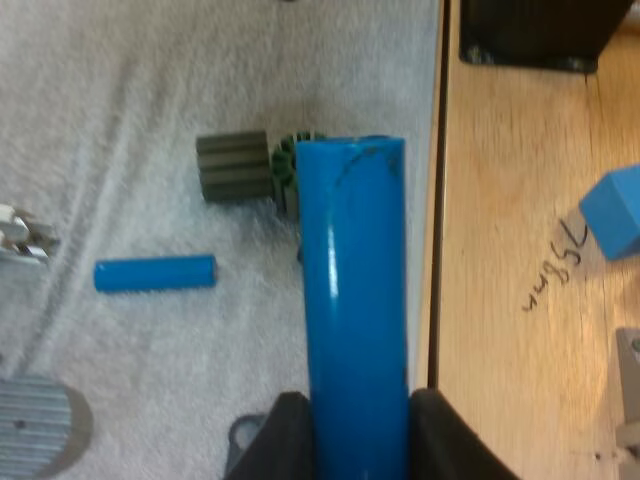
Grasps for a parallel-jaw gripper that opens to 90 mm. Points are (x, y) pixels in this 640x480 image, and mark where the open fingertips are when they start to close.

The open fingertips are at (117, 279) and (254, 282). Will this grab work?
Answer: No

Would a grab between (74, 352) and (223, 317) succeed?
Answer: No

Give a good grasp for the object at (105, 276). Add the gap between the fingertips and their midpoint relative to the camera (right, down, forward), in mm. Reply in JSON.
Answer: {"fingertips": [[156, 311], [160, 245]], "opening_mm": 40, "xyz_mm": [-98, 15, 346]}

